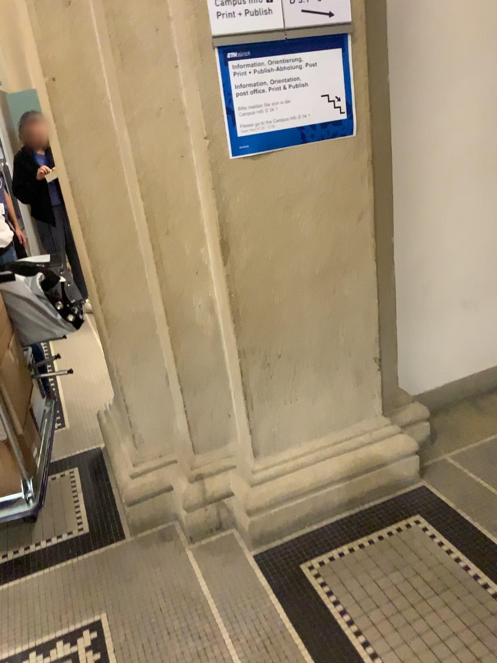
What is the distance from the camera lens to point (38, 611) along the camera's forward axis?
1800 millimetres

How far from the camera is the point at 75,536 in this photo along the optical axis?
2.12 meters

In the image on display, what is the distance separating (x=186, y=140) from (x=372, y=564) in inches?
57.8

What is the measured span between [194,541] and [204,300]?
0.88m

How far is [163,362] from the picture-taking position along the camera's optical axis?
1.98m

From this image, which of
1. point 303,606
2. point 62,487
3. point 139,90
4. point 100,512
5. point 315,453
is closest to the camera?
point 139,90

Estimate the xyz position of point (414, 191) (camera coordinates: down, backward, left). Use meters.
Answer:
(-0.55, -2.21, -0.66)

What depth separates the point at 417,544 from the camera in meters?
1.86

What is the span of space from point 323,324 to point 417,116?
92 cm

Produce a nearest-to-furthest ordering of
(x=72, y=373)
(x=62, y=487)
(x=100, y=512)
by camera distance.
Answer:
(x=100, y=512) → (x=62, y=487) → (x=72, y=373)

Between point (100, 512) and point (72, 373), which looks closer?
point (100, 512)

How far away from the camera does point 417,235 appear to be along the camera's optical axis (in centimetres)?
228

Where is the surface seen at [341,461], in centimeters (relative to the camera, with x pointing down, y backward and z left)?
(48, -201, -34)

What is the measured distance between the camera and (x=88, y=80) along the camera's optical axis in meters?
1.65

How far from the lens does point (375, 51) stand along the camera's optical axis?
183cm

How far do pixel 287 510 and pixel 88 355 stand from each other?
151 cm

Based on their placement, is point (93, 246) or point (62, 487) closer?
point (93, 246)

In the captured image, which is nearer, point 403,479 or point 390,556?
point 390,556

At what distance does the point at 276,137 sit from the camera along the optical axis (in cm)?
161

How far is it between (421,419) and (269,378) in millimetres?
845

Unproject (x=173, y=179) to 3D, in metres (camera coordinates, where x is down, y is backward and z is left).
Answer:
(-0.46, -1.68, 0.23)

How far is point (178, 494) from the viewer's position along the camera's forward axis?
2006mm

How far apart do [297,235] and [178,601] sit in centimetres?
123
